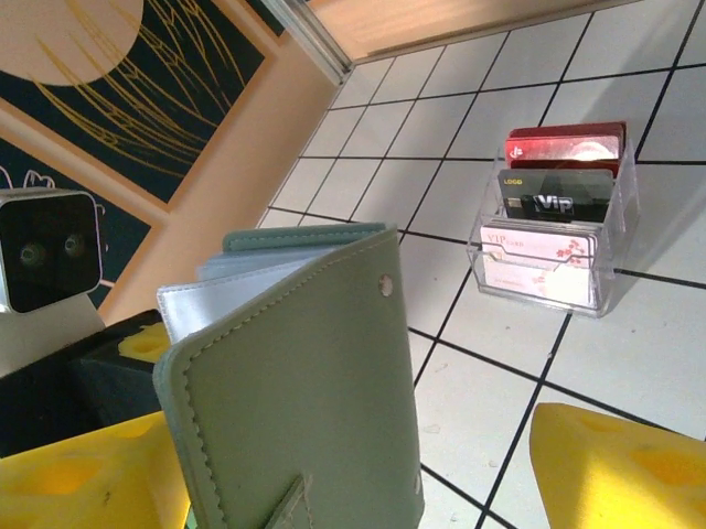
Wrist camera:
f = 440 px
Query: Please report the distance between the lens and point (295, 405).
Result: 9.3 cm
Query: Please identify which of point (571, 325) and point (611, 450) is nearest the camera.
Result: point (611, 450)
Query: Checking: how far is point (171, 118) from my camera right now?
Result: 67.6 cm
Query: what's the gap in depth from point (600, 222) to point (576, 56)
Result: 13.7 cm
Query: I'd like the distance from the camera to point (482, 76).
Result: 53.5 cm
